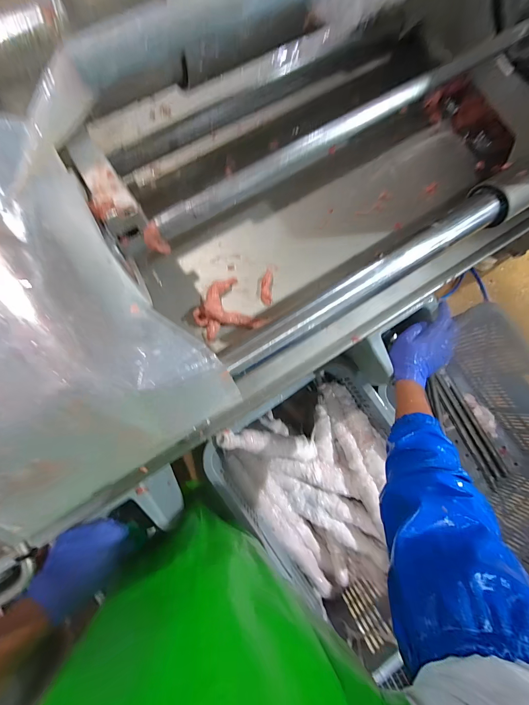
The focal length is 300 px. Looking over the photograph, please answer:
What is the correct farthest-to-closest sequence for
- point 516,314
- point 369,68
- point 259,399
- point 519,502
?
point 516,314
point 519,502
point 369,68
point 259,399

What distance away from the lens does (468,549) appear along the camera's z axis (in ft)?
0.866

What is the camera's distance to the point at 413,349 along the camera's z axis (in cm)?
52.1

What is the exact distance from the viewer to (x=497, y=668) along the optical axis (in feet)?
0.611

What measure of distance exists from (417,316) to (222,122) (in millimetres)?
479

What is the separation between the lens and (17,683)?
0.301 meters

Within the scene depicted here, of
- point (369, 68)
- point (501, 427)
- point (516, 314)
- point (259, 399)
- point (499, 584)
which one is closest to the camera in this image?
point (499, 584)

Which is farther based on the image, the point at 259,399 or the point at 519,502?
the point at 519,502

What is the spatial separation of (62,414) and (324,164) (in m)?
0.547

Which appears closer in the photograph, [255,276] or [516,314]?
[255,276]

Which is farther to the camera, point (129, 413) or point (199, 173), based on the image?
point (199, 173)

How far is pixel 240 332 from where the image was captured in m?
0.463

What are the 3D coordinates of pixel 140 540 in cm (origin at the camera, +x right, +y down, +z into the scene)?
(-19.3, 29.2, 46.7)

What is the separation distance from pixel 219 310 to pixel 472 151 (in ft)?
1.851

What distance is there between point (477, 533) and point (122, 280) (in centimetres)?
38.9

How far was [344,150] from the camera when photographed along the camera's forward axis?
53.9 cm

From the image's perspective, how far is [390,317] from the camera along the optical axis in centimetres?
50.7

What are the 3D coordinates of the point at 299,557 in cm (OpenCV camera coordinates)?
(8.2, 48.3, 70.9)

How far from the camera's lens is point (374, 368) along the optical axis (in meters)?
0.546

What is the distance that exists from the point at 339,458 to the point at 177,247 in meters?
0.572

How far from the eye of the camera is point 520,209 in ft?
1.488

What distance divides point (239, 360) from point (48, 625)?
1.191 feet

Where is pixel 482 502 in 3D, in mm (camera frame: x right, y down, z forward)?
(245, 168, 338)
